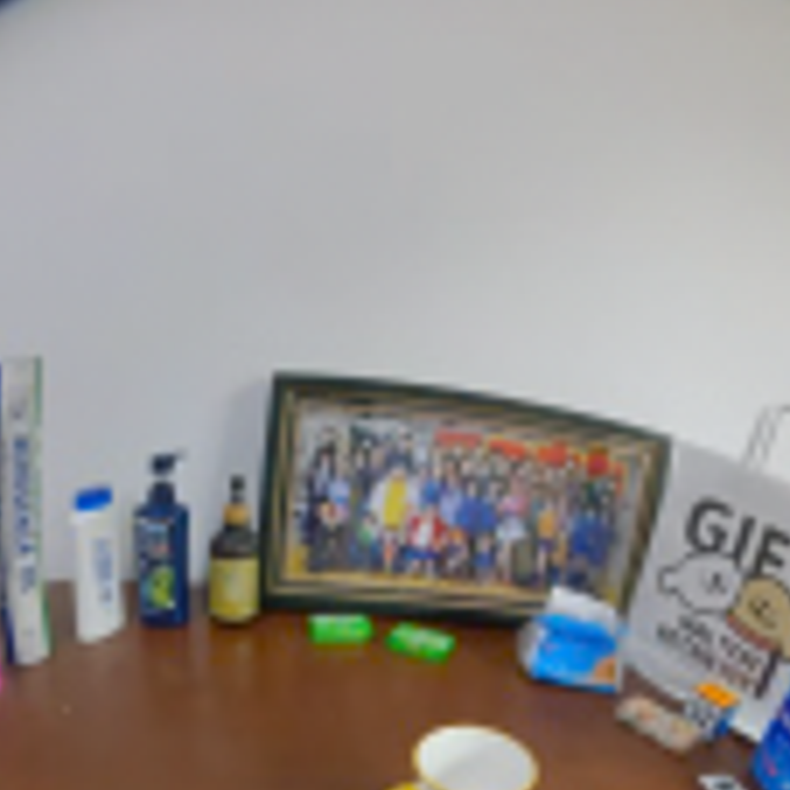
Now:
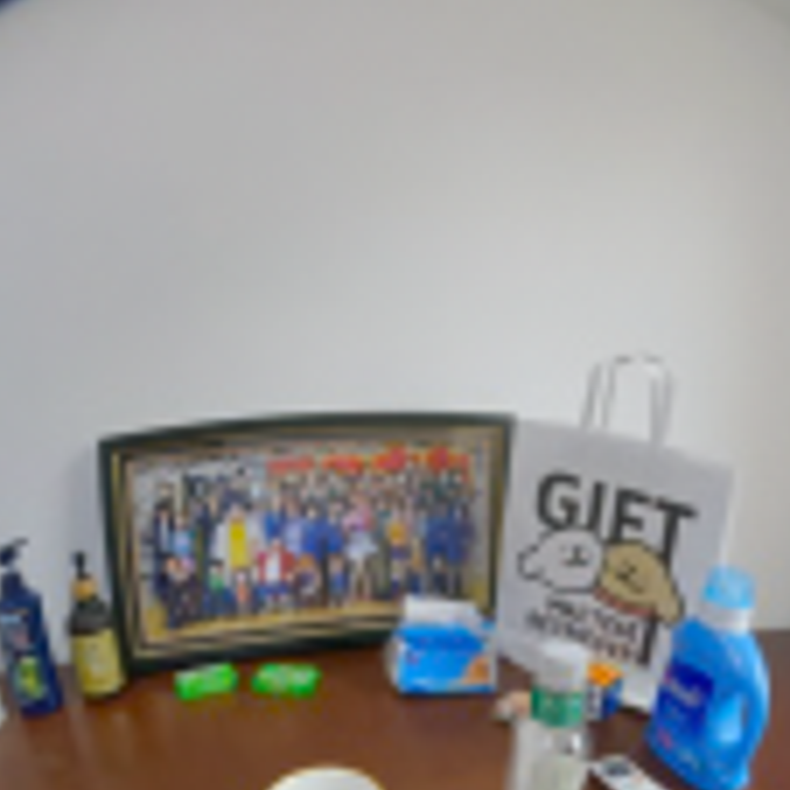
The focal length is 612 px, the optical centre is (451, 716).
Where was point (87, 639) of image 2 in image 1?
[228, 563]
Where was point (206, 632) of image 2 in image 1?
[346, 582]
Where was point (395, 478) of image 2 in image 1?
[554, 473]
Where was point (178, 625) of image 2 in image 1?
[319, 569]
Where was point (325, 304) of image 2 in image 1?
[514, 293]
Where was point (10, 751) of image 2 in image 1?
[123, 658]
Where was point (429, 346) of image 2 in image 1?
[605, 354]
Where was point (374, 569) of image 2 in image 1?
[518, 555]
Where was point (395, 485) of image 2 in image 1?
[553, 479]
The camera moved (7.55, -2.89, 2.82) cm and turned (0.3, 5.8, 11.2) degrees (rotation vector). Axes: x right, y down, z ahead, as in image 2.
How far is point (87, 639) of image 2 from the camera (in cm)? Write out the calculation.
Same point in image 1: (228, 563)
Lens distortion: too large to triangulate
Depth by eye ≈ 68.2 cm
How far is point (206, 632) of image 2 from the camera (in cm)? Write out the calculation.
Same point in image 1: (346, 582)
Lens distortion: too large to triangulate
Depth by eye ≈ 82.1 cm
